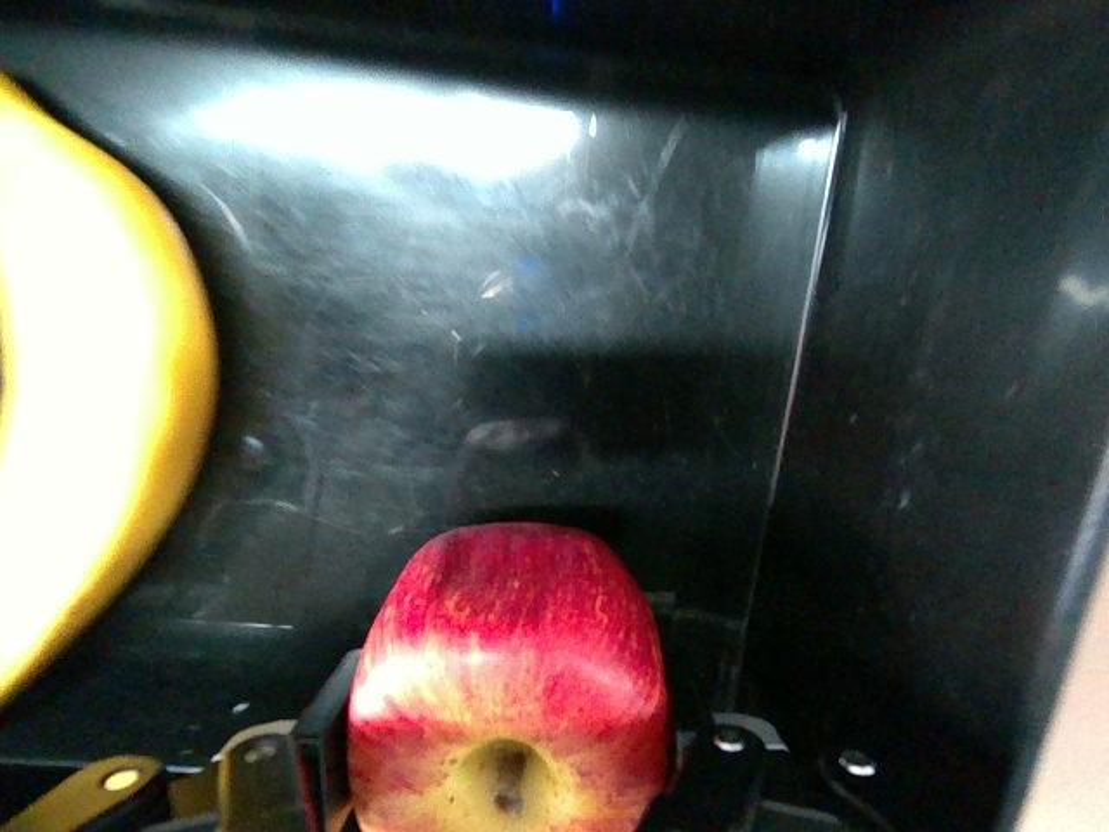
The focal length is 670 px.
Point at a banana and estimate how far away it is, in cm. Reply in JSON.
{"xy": [87, 435], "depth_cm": 15.0}
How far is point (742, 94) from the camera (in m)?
0.166
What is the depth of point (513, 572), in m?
0.138
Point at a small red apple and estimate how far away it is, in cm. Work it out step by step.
Position in the image: (513, 643)
Edges: (354, 676), (666, 676)
Size in the image = 666 - 354 = 312 px
Physical size ~ 5.9 cm
Distance = focal length * physical size / size in the image = 670 * 5.9 / 312 = 12.7 cm
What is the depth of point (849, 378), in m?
0.156
